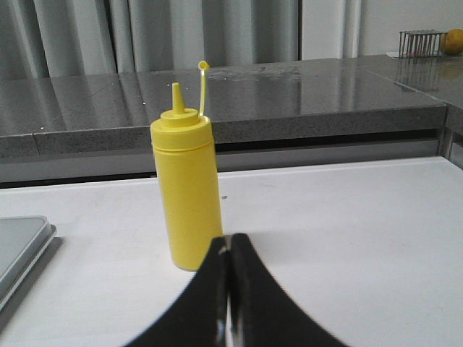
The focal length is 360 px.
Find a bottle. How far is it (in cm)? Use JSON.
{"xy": [184, 150], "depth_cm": 33.5}
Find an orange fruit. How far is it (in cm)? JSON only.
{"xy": [451, 40], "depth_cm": 97.6}
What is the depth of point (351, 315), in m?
0.324
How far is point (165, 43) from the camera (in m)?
1.136
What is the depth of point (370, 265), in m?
0.382
